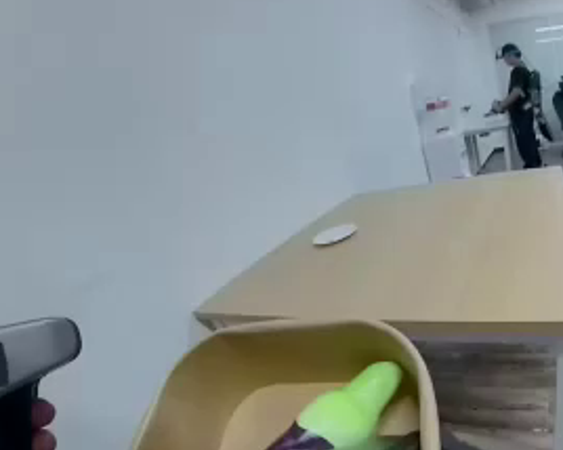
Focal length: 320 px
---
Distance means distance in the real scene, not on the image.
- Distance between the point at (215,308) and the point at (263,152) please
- About 23.5 inches
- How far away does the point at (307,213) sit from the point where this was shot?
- About 54.0 inches
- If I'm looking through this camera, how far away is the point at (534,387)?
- About 31.9 inches
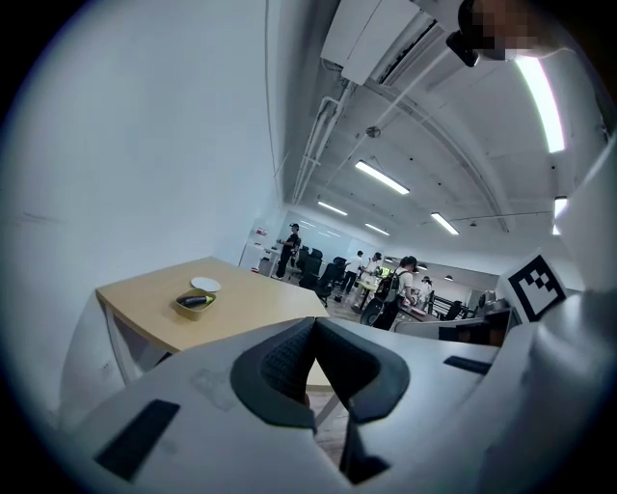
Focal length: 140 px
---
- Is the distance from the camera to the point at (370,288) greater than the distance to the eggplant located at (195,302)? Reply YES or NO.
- YES
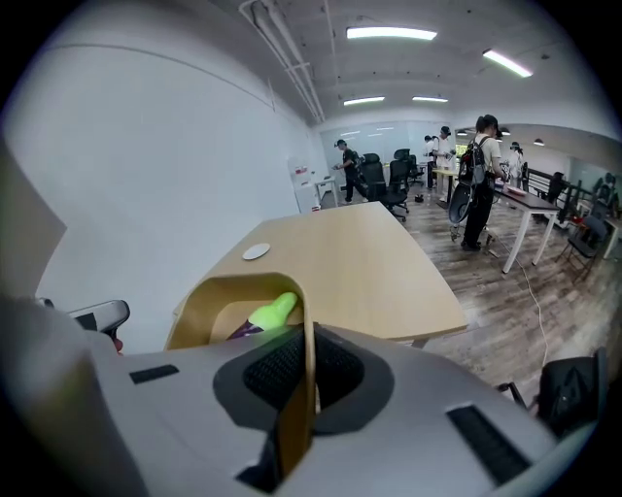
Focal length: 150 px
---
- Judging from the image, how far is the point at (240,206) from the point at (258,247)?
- About 17.9 inches
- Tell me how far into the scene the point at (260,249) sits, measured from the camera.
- About 29.4 inches
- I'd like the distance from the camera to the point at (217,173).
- About 31.2 inches
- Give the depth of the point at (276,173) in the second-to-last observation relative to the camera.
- About 93.1 inches
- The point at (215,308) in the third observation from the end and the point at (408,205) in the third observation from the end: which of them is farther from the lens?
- The point at (408,205) in the third observation from the end
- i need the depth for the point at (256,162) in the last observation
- About 48.2 inches
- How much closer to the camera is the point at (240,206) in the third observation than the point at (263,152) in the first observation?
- 9.2 inches
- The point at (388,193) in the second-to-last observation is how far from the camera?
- About 159.7 inches
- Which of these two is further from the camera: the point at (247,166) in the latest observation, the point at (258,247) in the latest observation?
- The point at (247,166) in the latest observation
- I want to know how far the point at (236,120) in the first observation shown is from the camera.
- About 46.3 inches
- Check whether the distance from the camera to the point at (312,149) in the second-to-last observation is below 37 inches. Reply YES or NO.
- NO
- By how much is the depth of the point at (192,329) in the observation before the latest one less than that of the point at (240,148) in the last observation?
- 26.0 inches
